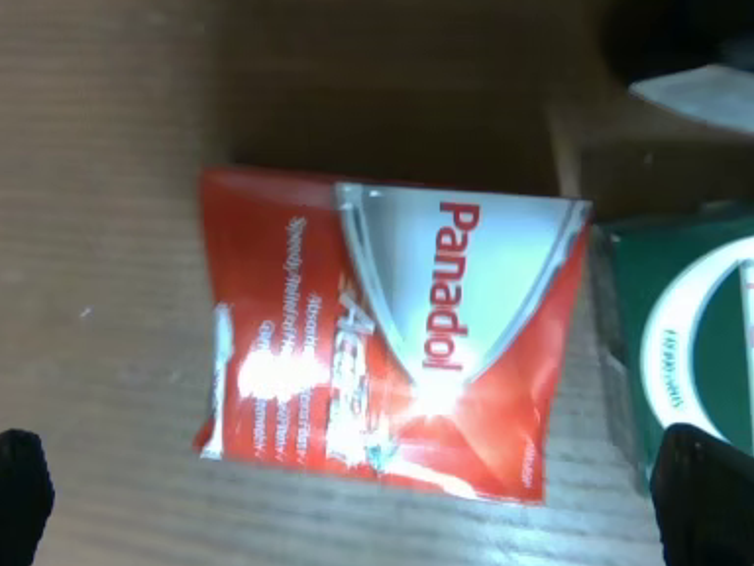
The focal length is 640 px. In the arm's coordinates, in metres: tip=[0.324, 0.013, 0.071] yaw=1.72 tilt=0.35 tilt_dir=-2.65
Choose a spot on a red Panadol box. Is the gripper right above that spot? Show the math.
Red Panadol box: pixel (393, 289)
Going straight down, the gripper lands at: (356, 361)
Gap right in the image: about 0.008 m
Gap up in the image: about 0.017 m
Image right, in the arm's axes = (cos(yaw), sin(yaw)) = (cos(1.72), sin(1.72)) = (-0.149, 0.989)
Image up, in the arm's axes = (-sin(yaw), cos(yaw)) = (-0.989, -0.149)
Move = gap right * image right + gap up * image up = 0.008 * (-0.149, 0.989) + 0.017 * (-0.989, -0.149) = (-0.018, 0.005) m
New position = tip + move = (0.324, 0.013) + (-0.018, 0.005) = (0.306, 0.018) m
Distance to move = sqrt((-0.018)^2 + 0.005^2) = 0.019 m
Lined up (within 0.02 m)? 0.019 < 0.02, so yes
